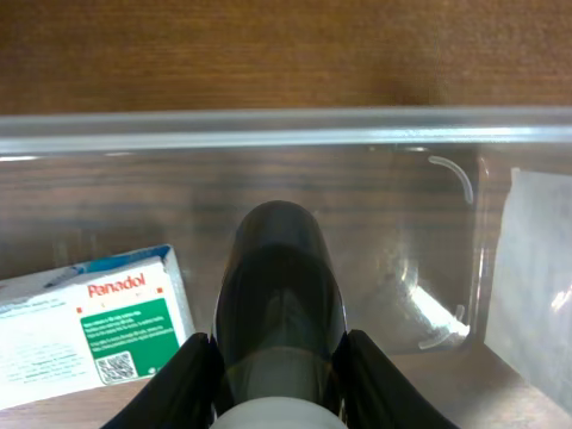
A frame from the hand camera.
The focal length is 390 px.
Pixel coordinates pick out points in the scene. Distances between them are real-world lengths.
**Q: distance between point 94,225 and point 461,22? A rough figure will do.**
195 mm

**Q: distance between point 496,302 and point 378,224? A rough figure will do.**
70 mm

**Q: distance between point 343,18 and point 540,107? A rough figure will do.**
106 mm

